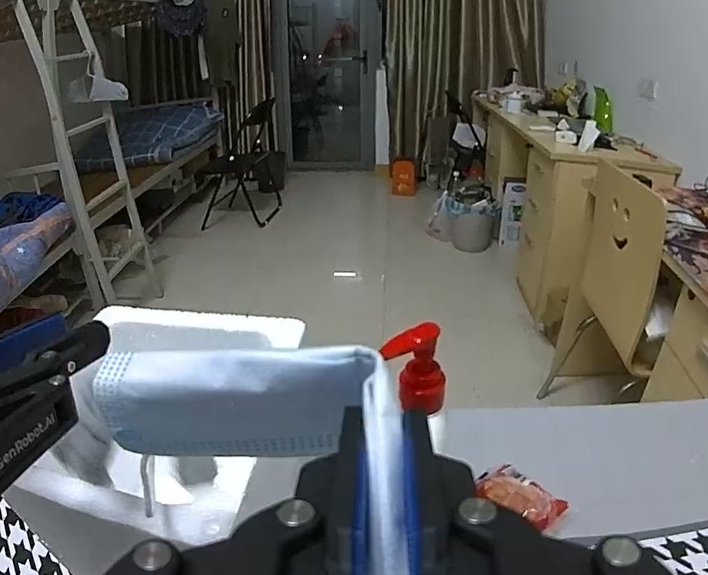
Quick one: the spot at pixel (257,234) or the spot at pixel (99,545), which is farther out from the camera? The spot at pixel (257,234)
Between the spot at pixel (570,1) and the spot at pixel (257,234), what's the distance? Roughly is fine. Approximately 2.5 m
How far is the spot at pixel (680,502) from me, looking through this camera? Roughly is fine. Approximately 0.3 m
